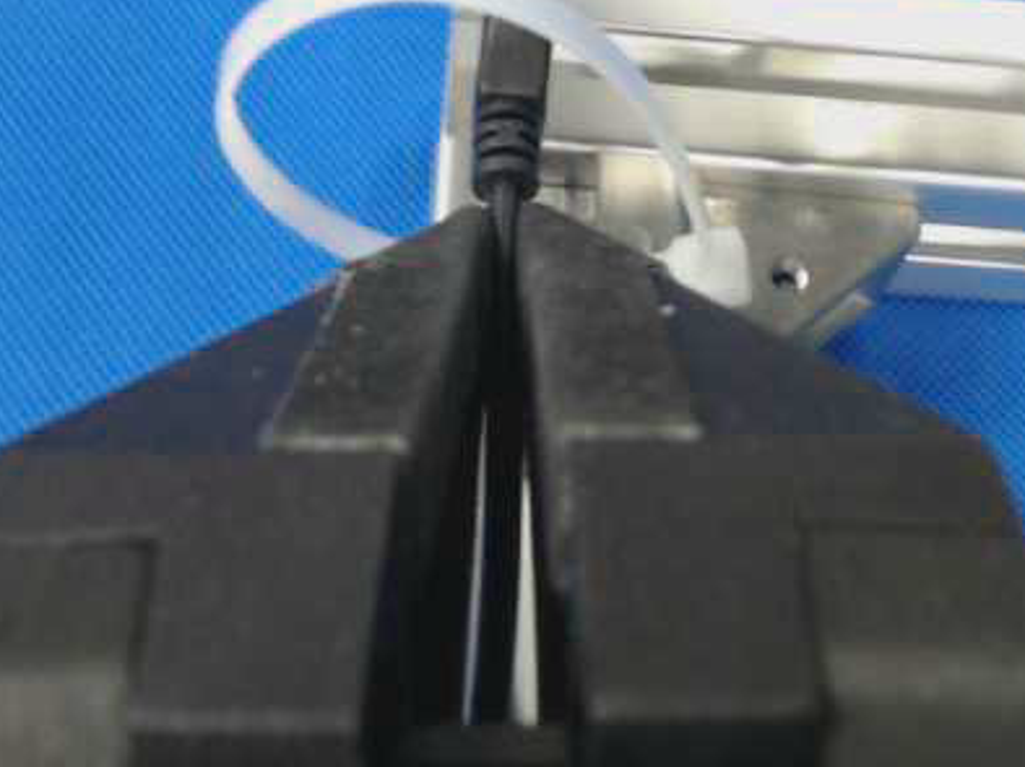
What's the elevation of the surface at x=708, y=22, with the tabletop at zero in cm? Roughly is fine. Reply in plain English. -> It's 3cm up.
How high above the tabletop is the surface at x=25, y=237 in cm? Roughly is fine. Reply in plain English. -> It's 0cm up.
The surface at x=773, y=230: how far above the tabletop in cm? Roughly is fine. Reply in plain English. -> Its height is 3cm.
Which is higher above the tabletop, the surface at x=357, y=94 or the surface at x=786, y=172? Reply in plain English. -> The surface at x=786, y=172 is higher.
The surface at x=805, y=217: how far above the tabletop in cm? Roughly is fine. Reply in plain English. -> It's 3cm up.
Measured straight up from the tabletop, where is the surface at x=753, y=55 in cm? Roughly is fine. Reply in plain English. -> It's 3cm up.
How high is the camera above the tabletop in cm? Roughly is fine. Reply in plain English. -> It's 19cm up.
